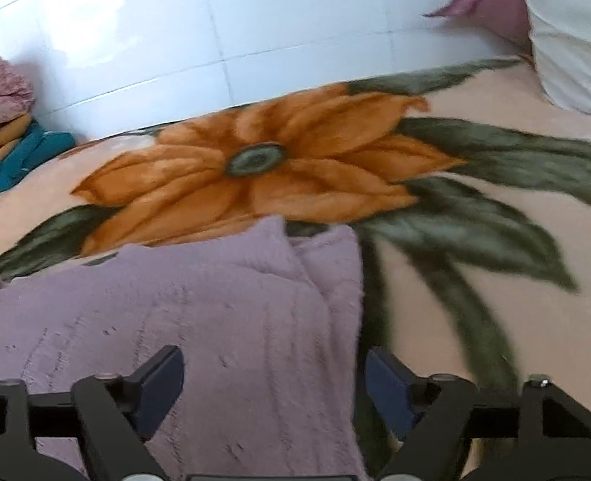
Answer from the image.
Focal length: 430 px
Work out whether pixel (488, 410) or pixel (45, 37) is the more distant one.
Pixel (45, 37)

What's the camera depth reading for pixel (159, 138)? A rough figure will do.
~636mm

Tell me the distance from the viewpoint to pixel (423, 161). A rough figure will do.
~477mm

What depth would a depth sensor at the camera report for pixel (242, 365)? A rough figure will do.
~207mm

